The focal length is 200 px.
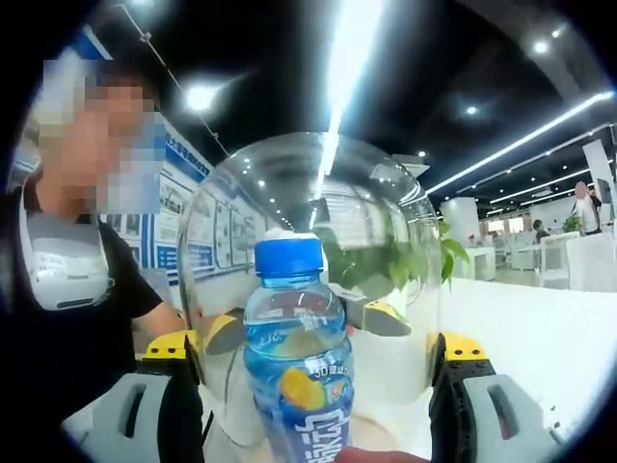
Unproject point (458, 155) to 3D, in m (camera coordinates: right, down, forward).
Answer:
(2.705, -1.559, 2.977)

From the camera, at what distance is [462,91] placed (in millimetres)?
1563

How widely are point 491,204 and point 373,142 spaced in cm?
468.9

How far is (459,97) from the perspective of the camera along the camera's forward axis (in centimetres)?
169.3

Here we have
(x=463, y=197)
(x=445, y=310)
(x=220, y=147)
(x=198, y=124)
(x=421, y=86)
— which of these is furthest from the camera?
(x=463, y=197)

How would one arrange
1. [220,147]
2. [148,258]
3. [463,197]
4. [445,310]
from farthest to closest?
[463,197], [220,147], [148,258], [445,310]

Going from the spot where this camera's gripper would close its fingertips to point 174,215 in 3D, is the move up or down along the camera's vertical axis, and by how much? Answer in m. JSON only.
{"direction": "up", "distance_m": 0.309}

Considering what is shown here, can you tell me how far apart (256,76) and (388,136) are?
2.170 m

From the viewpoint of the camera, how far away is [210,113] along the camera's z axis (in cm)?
211.7

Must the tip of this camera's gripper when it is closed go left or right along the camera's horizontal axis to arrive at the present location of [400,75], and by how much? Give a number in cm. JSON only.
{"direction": "right", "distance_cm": 94.8}

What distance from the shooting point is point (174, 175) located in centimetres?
190.8

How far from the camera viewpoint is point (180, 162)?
200.6cm

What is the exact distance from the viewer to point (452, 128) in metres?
2.336

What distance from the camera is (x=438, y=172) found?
3718 millimetres

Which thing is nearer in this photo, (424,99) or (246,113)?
(424,99)

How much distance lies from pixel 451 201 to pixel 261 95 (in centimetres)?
541.1

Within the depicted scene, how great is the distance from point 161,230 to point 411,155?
13.151ft

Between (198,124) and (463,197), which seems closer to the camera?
(198,124)

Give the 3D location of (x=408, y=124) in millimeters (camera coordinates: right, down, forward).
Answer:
(1374, -1688, 2503)

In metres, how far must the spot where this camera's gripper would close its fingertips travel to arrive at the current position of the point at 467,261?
0.354

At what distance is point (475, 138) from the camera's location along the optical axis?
2.362 m

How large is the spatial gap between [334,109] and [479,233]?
17.431 feet

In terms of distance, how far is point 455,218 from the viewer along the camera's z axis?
4.808 meters

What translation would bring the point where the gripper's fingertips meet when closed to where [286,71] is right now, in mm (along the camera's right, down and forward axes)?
(-339, -1867, 1543)

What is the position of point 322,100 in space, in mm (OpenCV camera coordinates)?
(72, -1713, 2146)

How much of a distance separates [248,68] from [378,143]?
2355mm

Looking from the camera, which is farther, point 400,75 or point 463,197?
point 463,197
